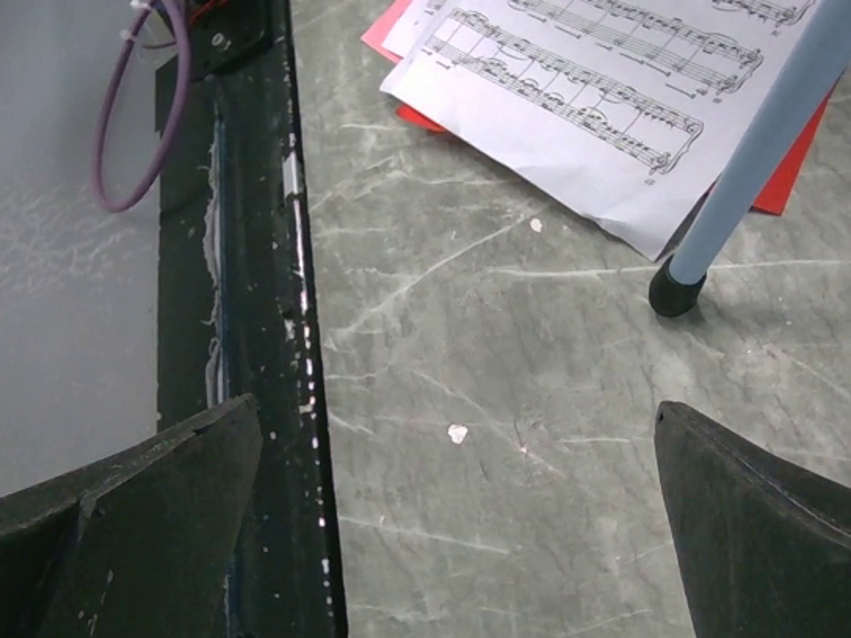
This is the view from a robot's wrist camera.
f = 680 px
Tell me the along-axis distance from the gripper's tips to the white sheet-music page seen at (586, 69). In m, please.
Around 0.234m.
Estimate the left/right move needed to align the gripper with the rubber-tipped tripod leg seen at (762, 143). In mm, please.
Right by 86mm.
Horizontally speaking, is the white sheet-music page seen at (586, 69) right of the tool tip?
Yep.
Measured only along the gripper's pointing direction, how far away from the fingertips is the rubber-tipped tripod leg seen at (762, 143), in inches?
Around 3.3in.
